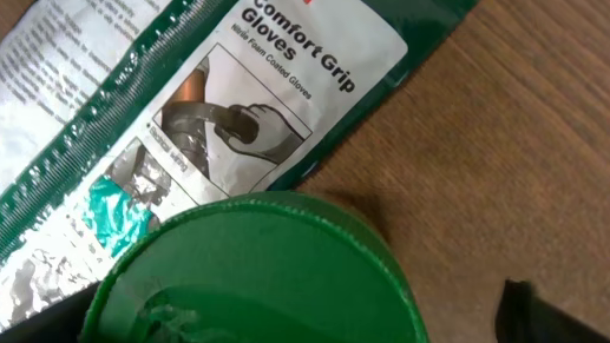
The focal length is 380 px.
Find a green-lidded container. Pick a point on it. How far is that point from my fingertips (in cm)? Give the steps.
Where the fingertips would meet: at (300, 307), depth ~ 9.5 cm
Green-lidded container: at (257, 291), depth ~ 6.6 cm
Forward = object depth - fingertip depth = 6.6 - 9.5 = -2.9 cm
Right of the fingertips ~ -0.7 cm
Down from the fingertips ~ -1.3 cm
Total distance = sqrt(forward**2 + right**2 + down**2) = sqrt((-2.9)**2 + (-0.7)**2 + (-1.3)**2) = 3.3 cm
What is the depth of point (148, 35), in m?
0.147
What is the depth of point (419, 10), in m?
0.143
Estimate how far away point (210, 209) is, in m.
0.067
